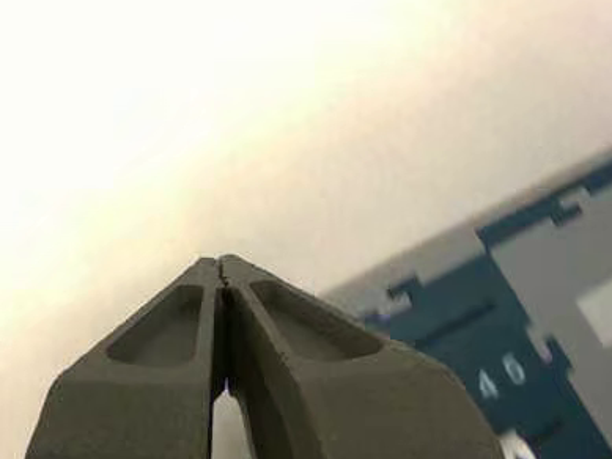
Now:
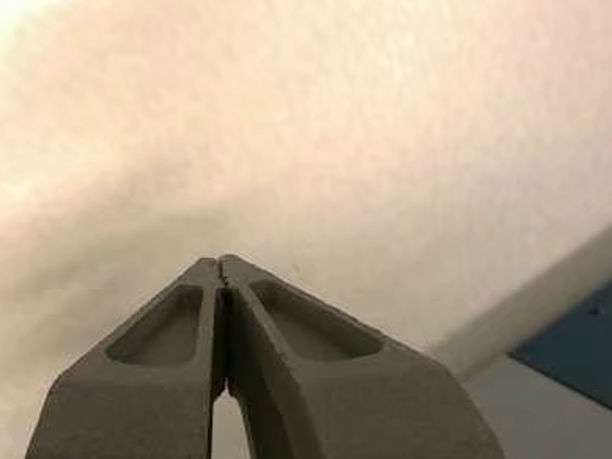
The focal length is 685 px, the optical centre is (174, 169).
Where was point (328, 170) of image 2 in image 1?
[332, 171]
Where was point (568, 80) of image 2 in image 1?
[453, 146]
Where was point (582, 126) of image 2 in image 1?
[460, 168]
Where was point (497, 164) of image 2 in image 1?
[417, 180]
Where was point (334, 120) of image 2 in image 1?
[336, 149]
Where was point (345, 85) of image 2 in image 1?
[342, 134]
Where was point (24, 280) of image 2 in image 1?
[178, 202]
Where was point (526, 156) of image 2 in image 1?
[431, 178]
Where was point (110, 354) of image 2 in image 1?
on the gripper
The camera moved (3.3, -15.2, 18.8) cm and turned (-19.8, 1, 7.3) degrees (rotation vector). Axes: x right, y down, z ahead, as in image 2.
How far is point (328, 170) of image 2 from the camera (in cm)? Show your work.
Match in image 1: (332, 171)
Lens distortion: small
Corrected for the turn = (332, 171) rotated by (19.8, -1, -7.3) degrees = (313, -96)
Disparity in y = -96 - 170 = -266 px
Pixels from centre = -96 - 169 = -265 px
Depth = (focal length * move down - pixels from centre * move ahead) / disparity = (685 * (-15.2) - (-265) * 18.8) / (-266) = (-10412 - (-4982)) / (-266) = -5430 / (-266) = 20.4 cm
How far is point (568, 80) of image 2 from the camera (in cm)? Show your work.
Match in image 1: (453, 146)
Lens distortion: small
Corrected for the turn = (453, 146) rotated by (19.8, -1, -7.3) degrees = (441, -141)
Disparity in y = -141 - 80 = -221 px
Pixels from centre = -141 - 169 = -310 px
Depth = (focal length * move down - pixels from centre * move ahead) / disparity = (685 * (-15.2) - (-310) * 18.8) / (-221) = (-10412 - (-5828)) / (-221) = -4584 / (-221) = 20.7 cm
